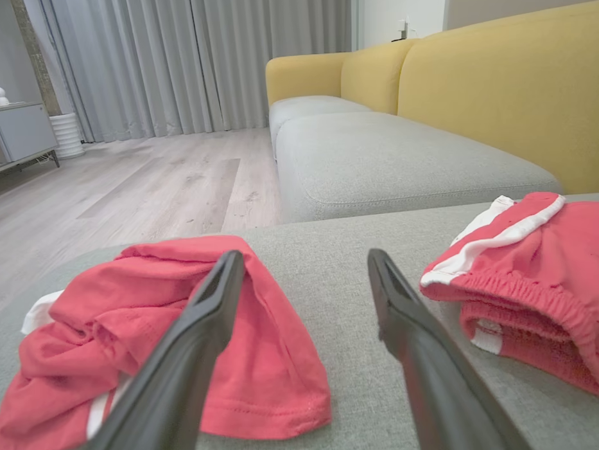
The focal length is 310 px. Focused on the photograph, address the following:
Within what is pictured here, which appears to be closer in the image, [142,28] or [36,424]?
[36,424]

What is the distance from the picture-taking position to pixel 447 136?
91.1 centimetres

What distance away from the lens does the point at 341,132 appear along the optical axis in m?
1.015

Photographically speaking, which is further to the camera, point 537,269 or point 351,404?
point 537,269

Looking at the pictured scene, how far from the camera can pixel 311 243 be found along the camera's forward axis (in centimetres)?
35.7

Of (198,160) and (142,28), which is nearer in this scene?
(198,160)

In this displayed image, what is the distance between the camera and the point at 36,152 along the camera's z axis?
7.255ft

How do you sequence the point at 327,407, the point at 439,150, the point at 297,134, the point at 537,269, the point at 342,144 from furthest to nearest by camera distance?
the point at 297,134, the point at 342,144, the point at 439,150, the point at 537,269, the point at 327,407

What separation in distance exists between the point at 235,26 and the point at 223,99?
2.283ft

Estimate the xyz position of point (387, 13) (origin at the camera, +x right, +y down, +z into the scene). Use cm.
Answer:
(64.6, -155.0, 230.7)

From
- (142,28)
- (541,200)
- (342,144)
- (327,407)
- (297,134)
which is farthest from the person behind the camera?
(142,28)

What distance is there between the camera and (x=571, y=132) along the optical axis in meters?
0.646

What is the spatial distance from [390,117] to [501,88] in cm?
49.9

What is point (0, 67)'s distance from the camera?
2.336 meters

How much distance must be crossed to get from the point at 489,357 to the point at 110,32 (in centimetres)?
391.3

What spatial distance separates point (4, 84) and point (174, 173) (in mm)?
1657

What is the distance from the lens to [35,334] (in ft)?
0.653

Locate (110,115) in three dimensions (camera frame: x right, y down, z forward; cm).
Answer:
(-196.5, -114.2, 329.4)

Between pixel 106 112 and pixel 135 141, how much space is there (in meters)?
0.431

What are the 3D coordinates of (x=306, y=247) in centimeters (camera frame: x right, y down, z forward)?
(0.8, 2.5, 35.2)

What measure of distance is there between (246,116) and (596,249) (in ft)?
11.644

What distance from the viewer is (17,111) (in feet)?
6.735

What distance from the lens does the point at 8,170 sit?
247.2 cm
